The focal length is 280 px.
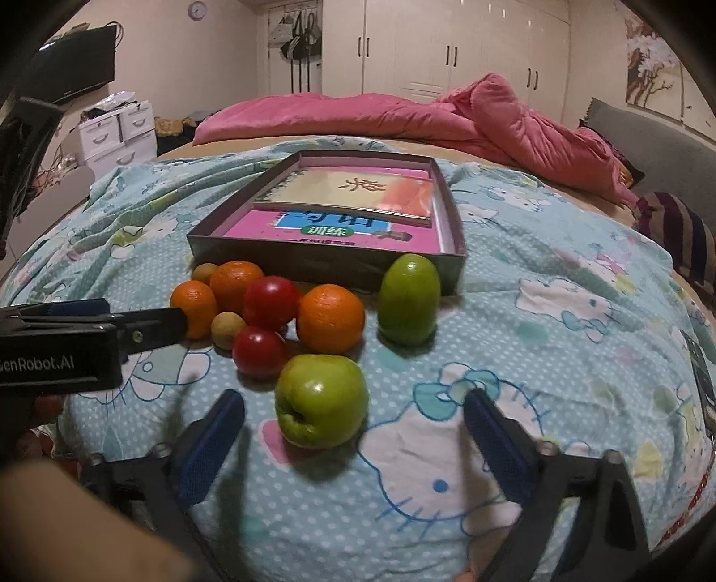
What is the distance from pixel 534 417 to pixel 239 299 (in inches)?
7.40

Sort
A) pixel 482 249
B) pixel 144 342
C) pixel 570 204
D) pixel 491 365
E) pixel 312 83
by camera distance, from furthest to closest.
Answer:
pixel 312 83 > pixel 570 204 > pixel 482 249 > pixel 491 365 > pixel 144 342

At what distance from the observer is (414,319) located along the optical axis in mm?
149

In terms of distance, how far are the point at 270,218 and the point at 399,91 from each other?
2.598 metres

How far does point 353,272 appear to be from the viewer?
7.55 inches

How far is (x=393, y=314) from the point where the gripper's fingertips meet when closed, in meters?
0.047

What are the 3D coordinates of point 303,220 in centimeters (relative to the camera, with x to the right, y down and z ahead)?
(-5.3, -9.5, 26.6)

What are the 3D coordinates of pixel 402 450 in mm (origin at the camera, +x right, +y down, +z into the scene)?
(22, 62, 113)

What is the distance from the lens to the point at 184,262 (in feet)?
0.697

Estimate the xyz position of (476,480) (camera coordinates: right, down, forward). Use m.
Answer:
(0.056, 0.076, 0.101)

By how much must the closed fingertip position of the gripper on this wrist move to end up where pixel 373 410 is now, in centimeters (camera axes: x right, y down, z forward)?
(0.8, 1.0, -0.2)

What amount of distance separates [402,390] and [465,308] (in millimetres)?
80

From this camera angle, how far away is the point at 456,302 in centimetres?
18.6

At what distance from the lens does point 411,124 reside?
2.034 ft

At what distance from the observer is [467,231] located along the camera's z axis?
0.855 ft

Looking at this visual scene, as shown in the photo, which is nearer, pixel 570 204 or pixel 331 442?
pixel 331 442

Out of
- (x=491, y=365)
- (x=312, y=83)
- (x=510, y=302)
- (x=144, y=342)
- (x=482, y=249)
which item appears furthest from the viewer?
(x=312, y=83)

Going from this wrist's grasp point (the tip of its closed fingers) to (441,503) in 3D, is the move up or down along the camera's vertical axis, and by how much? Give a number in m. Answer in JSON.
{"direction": "down", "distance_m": 0.047}

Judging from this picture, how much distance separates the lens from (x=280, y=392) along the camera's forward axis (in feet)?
0.344

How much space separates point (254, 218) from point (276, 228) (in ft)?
0.132

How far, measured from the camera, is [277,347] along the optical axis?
0.139 m

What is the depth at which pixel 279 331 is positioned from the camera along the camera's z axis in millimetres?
148

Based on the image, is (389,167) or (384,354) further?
(389,167)

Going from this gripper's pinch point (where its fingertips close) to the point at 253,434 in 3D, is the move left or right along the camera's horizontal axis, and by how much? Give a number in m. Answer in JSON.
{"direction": "left", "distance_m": 0.050}

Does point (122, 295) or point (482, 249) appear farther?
point (482, 249)

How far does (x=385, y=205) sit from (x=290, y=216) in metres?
0.101

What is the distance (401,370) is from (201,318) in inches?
4.83
